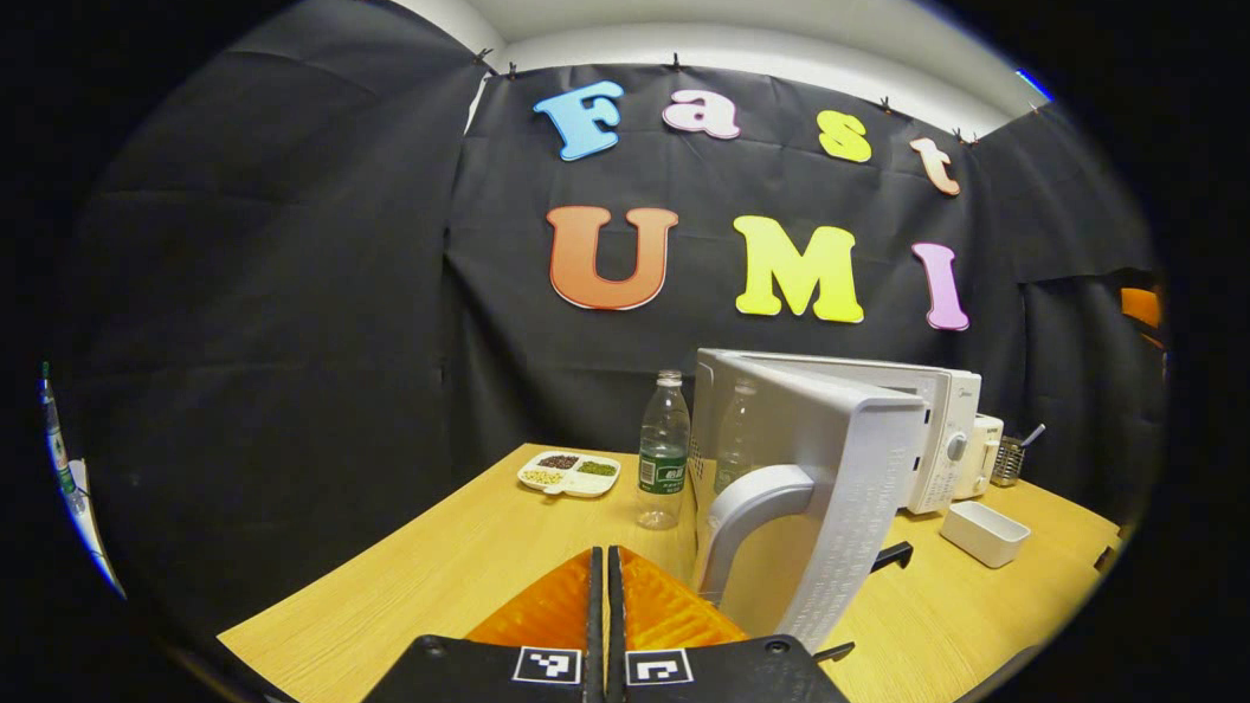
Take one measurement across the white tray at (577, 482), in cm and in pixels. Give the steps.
Actual size ≈ 15.8 cm
Opposite edges: (519, 469), (618, 476)
Size in the image = √((618 - 519)² + (476 - 469)²) = 99 px
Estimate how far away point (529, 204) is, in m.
0.81
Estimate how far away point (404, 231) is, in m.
0.65
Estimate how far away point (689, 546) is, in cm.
39.9
